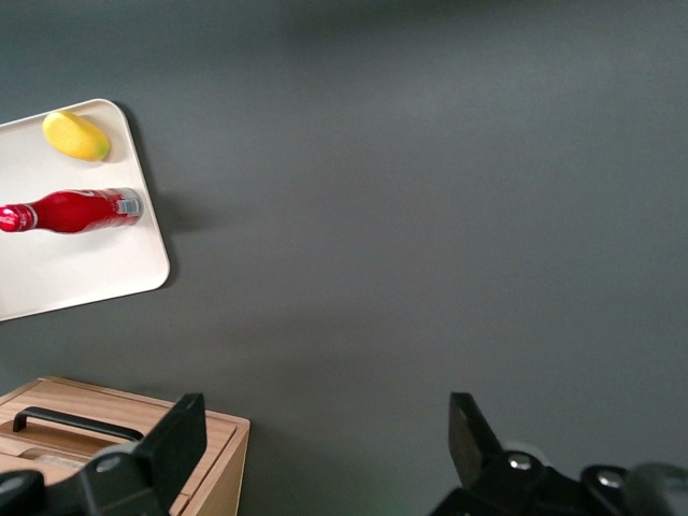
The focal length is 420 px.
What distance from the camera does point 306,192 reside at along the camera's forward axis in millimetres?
557

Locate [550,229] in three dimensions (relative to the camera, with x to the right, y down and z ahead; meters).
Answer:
(0.264, -0.038, 0.540)

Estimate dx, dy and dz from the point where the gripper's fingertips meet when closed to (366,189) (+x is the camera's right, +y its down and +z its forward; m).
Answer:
(0.032, -0.144, 0.395)

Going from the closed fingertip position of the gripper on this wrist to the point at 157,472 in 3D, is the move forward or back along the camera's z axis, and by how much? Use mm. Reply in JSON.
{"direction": "back", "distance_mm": 46}

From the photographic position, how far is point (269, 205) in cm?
56.5

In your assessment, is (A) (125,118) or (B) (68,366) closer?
(A) (125,118)

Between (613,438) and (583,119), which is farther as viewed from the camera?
(613,438)

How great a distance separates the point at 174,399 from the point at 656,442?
0.710 meters

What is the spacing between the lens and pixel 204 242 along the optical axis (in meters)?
0.583

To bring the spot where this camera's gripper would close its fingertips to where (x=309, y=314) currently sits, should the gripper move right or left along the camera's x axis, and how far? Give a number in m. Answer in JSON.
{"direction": "left", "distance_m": 0.047}

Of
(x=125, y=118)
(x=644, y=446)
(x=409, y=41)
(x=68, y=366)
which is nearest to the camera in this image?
(x=409, y=41)

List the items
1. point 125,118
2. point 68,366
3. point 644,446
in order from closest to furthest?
1. point 125,118
2. point 644,446
3. point 68,366

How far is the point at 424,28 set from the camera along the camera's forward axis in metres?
0.507

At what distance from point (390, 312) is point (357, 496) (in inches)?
12.01

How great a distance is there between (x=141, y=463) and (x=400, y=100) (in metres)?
0.504

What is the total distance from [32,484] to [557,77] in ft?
1.947

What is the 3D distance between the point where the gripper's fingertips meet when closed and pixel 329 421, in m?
0.503

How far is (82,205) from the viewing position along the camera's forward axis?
0.468 metres

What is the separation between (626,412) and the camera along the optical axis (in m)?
0.580

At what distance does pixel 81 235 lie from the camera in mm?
596

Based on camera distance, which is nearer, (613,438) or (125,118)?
(125,118)

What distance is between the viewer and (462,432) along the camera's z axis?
116 mm

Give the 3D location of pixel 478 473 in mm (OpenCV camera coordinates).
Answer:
(32, 53, 101)

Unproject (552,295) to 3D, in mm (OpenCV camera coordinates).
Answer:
(274, 50, 557)

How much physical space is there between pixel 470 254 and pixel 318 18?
1.176 feet

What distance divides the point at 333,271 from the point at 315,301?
0.051 metres

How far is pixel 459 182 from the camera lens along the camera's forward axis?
21.20 inches
